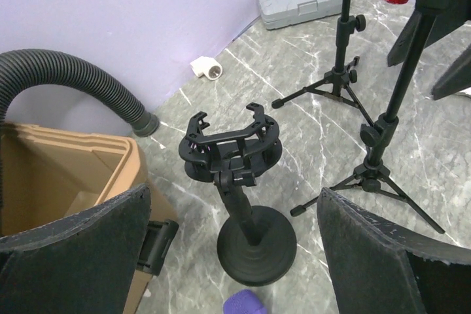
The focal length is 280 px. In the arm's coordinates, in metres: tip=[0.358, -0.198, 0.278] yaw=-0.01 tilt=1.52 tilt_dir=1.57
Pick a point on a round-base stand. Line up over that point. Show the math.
Round-base stand: at (256, 265)
Going straight down, the gripper lands at: (282, 291)
Offset right in the picture ≈ -0.029 m
Offset up in the picture ≈ 0.029 m
Picture right, in the arm's axes = (cos(yaw), sin(yaw)) = (cos(-0.01), sin(-0.01)) = (1.000, -0.010)
Picture up, in the arm's axes = (-sin(yaw), cos(yaw)) = (0.010, 1.000)
Move = offset right × picture right + offset up × picture up = -0.029 × (1.000, -0.010) + 0.029 × (0.010, 1.000) = (-0.029, 0.029) m
New position = tip + move = (0.358, -0.198) + (-0.029, 0.029) = (0.329, -0.169) m
Length of the move = √((-0.029)² + 0.029²) = 0.041 m
Lined up already (within 0.02 m)? 0.041 ≥ 0.02, so no
